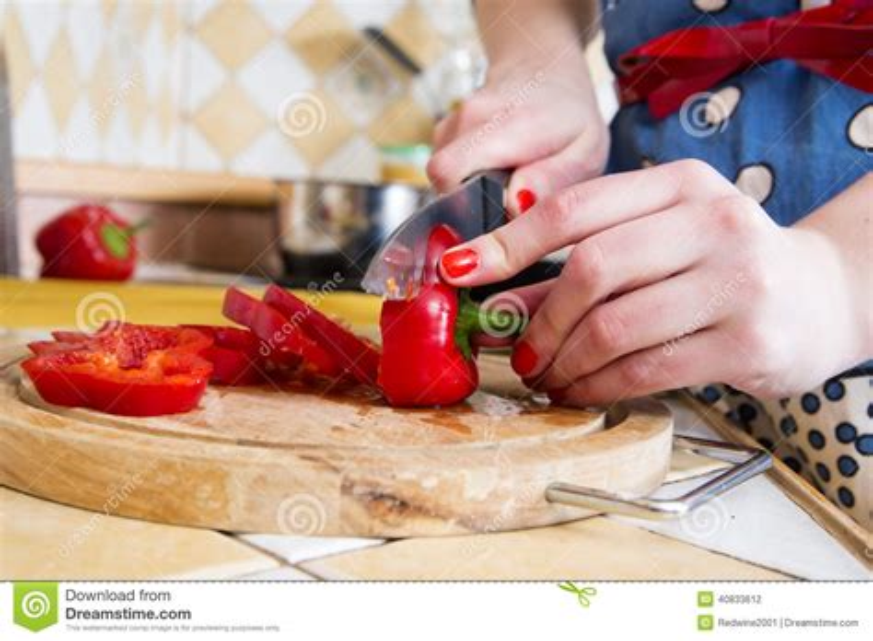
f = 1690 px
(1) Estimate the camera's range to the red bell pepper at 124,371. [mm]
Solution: I'd estimate 651 mm.
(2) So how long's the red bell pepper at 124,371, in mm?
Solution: It measures roughly 71 mm.
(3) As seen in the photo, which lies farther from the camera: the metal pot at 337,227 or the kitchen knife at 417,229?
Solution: The metal pot sits farther back.
